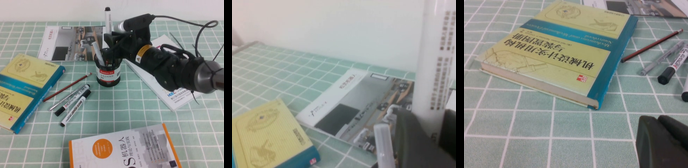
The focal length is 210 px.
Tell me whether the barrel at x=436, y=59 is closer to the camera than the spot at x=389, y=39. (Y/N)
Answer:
Y
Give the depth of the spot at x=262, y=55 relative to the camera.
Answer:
28.9 inches
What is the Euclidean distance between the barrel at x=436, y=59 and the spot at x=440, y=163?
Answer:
1.9 inches
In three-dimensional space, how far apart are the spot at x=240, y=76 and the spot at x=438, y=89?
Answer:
24.7 inches
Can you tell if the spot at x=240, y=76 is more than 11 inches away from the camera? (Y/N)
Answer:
Y
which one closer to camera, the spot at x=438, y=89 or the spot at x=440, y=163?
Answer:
the spot at x=440, y=163
